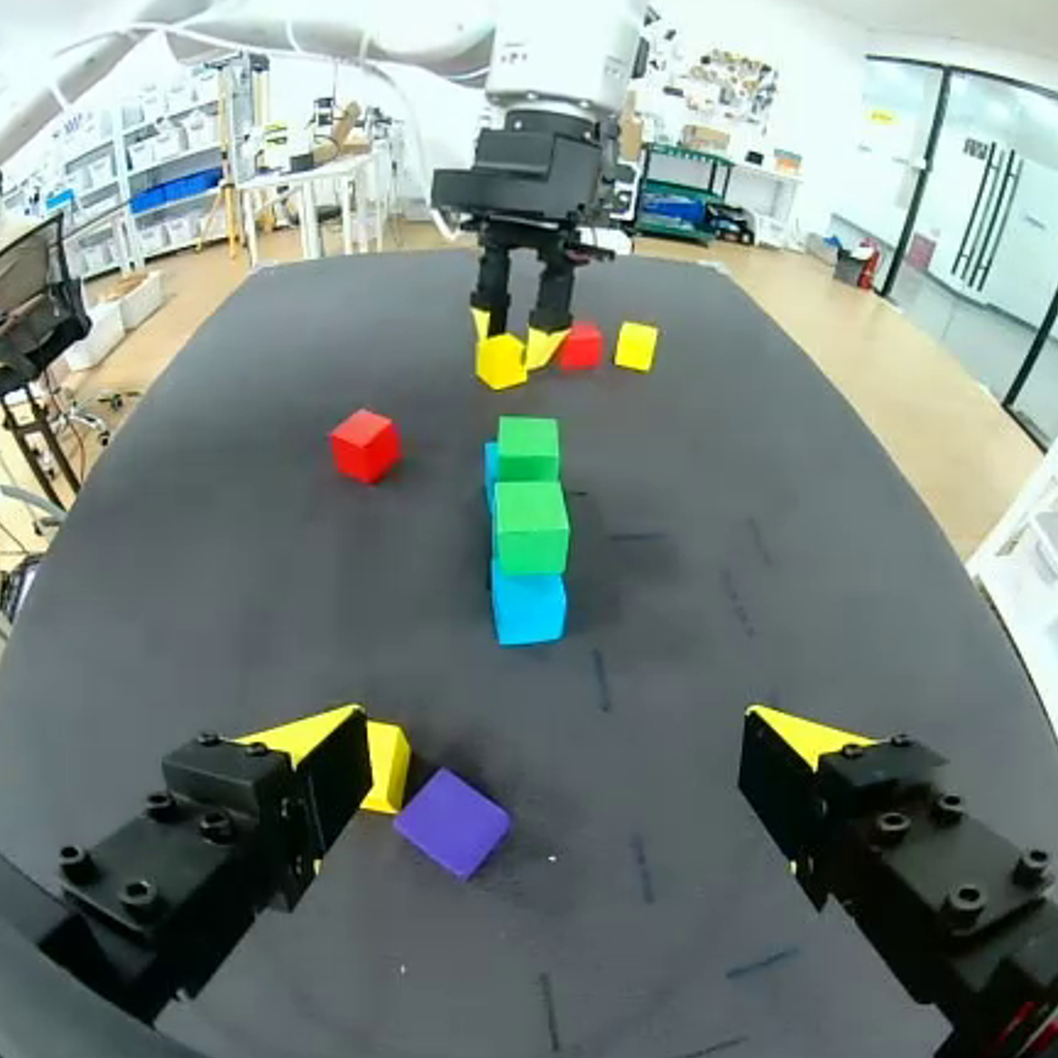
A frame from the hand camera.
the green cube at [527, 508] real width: 3.0 centimetres
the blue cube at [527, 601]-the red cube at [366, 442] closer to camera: The blue cube
